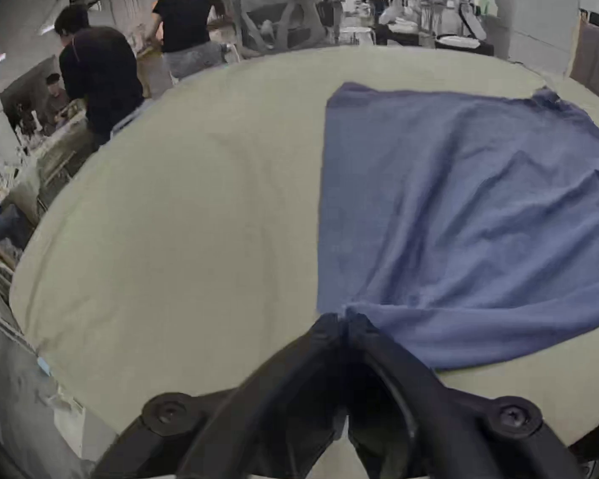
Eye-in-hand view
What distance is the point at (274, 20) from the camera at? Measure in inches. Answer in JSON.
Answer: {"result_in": 31.2}
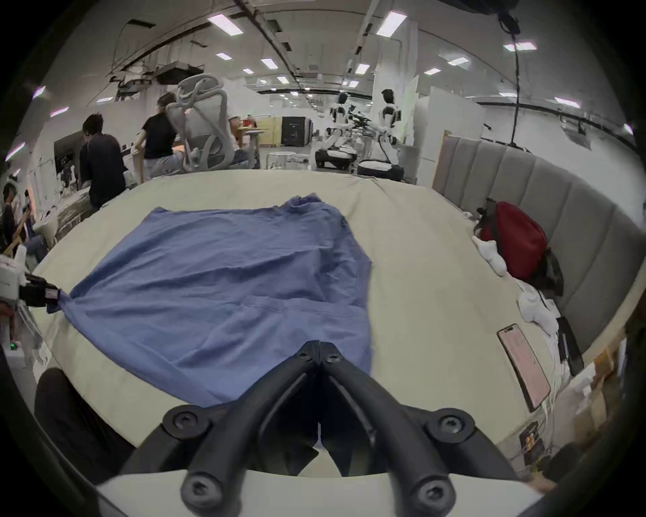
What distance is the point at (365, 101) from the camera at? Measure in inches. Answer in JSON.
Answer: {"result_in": 204.2}
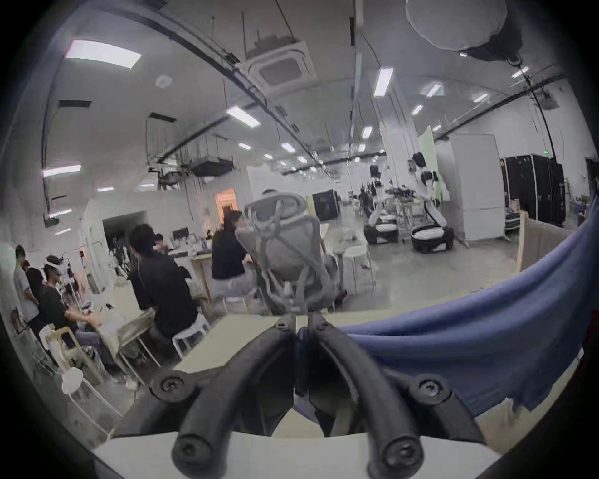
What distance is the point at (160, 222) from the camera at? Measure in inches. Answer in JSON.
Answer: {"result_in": 200.9}
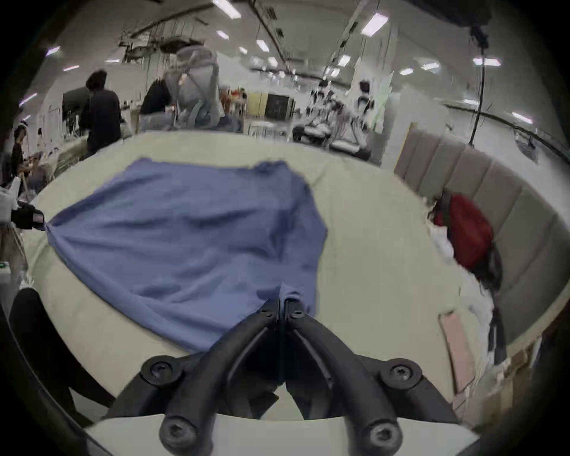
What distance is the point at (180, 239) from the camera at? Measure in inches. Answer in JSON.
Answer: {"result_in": 8.8}
